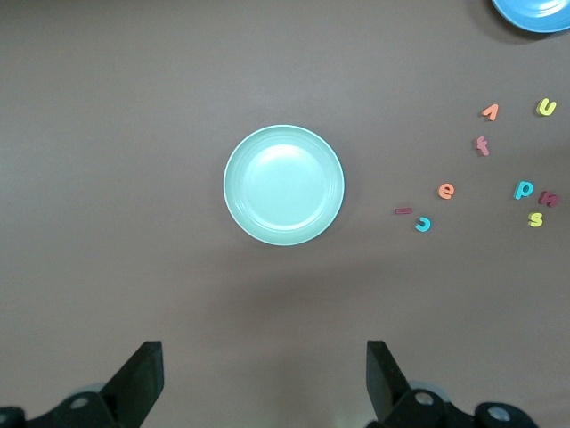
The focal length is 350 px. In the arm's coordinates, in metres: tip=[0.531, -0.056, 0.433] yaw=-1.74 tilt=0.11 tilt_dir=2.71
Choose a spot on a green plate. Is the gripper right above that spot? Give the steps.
Green plate: at (283, 180)
Spot straight below the gripper: (289, 204)
Error right in the image ≈ -0.009 m
Error up in the image ≈ 0.041 m
Image right, in the arm's axes = (cos(yaw), sin(yaw)) = (cos(-1.74), sin(-1.74)) = (-0.168, -0.986)
Image up, in the arm's axes = (-sin(yaw), cos(yaw)) = (0.986, -0.168)
Move = error right * image right + error up * image up = -0.009 * (-0.168, -0.986) + 0.041 * (0.986, -0.168) = (0.042, 0.002) m
Goal = tip + move = (0.531, -0.056) + (0.042, 0.002) = (0.573, -0.054) m
Distance to move = sqrt(0.042^2 + 0.002^2) = 0.042 m
Lined up (within 0.02 m)? 0.042 >= 0.02, so no
